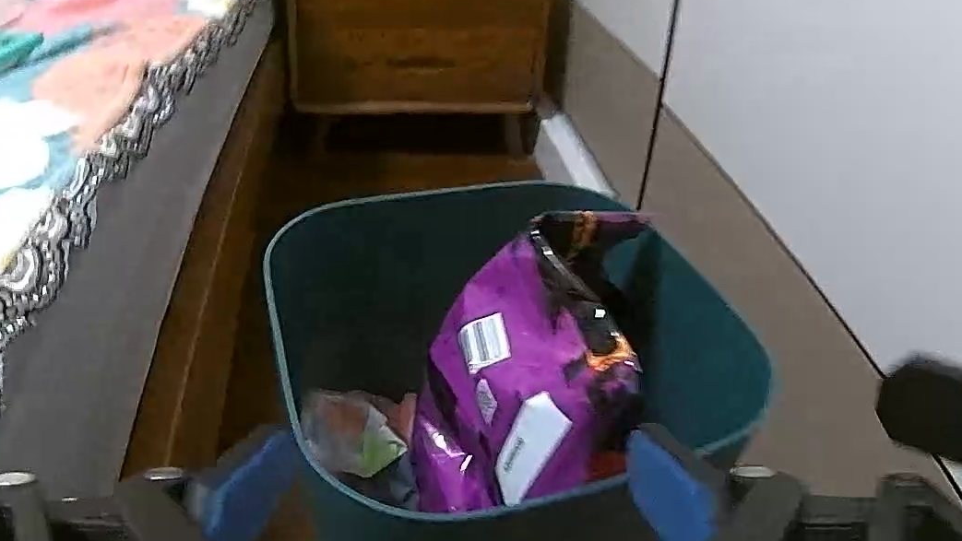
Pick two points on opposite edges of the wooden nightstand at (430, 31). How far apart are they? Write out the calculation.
Actual size ≈ 47.8 cm
Edge pixels: (289, 24), (545, 38)
Size in pixels = √((545 − 289)² + (38 − 24)²) = 256 px
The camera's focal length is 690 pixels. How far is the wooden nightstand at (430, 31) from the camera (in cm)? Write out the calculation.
Depth = focal length × actual size / size in pixels = 690 × 47.8 / 256 = 128.8 cm
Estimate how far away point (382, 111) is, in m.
1.304
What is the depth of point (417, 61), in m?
1.253
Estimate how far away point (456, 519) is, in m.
0.225
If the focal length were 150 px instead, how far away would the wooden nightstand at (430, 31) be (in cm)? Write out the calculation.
Depth = focal length × actual size / size in pixels = 150 × 47.8 / 256 = 28.0 cm
